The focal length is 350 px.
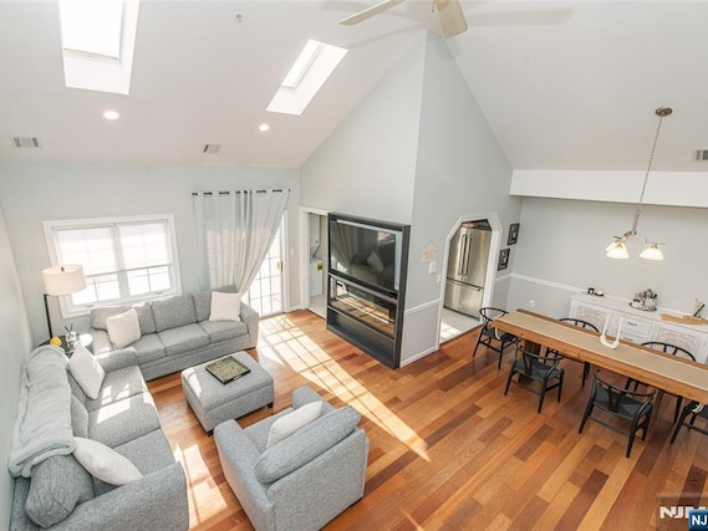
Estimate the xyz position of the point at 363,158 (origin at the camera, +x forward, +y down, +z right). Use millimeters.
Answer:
(5025, -1548, 131)

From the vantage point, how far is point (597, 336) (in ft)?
15.1

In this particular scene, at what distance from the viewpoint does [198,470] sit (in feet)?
10.7

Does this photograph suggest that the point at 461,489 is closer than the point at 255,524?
No

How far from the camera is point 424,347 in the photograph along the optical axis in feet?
17.9

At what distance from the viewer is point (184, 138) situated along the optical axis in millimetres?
4378

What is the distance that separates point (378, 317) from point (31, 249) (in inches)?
183

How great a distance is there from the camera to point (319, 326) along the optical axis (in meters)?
6.35

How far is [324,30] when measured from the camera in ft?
11.2

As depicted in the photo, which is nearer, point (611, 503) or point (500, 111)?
point (611, 503)

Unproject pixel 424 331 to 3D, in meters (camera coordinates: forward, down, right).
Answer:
(5.37, 1.01, 1.07)

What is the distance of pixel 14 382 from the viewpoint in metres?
2.82

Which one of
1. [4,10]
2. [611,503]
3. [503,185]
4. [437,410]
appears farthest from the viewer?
[503,185]

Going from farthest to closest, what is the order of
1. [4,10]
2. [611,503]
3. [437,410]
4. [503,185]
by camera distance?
[503,185], [437,410], [611,503], [4,10]

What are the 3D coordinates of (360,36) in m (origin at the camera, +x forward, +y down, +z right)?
(3.65, -2.41, 0.06)

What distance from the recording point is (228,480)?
9.76 feet

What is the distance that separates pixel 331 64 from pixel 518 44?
2.04 meters

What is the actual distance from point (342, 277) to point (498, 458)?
10.5ft

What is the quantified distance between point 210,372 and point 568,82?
17.2ft

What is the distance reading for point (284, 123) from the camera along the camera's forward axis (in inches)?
188

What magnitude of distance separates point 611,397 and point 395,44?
14.7 ft

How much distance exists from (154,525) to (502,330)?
429cm

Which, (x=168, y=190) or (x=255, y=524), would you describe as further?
(x=168, y=190)
